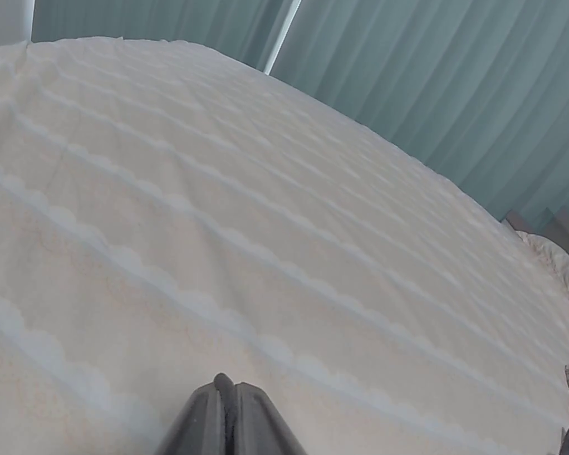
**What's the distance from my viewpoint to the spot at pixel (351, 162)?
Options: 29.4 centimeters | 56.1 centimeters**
56.1 centimeters

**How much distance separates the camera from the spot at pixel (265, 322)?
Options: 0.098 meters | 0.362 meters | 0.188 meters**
0.188 meters

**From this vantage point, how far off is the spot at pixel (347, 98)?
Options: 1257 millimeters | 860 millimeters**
1257 millimeters

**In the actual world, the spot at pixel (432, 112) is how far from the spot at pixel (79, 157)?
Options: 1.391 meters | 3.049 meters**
1.391 meters

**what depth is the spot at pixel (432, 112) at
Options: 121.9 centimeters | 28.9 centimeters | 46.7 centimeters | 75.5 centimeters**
121.9 centimeters

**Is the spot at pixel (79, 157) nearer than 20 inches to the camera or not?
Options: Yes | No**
Yes

